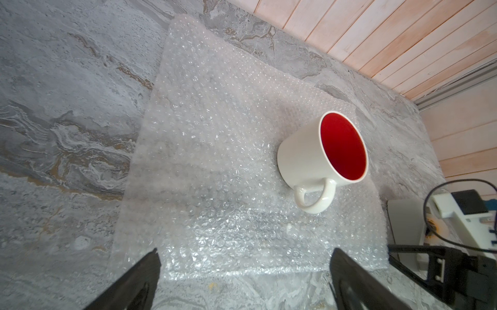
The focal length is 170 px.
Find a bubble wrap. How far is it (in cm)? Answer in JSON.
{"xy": [207, 206], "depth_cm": 19.3}
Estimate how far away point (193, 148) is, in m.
0.205
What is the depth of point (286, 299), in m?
0.200
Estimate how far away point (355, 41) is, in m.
0.436
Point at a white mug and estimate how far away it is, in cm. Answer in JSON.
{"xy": [323, 162], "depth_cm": 19.6}
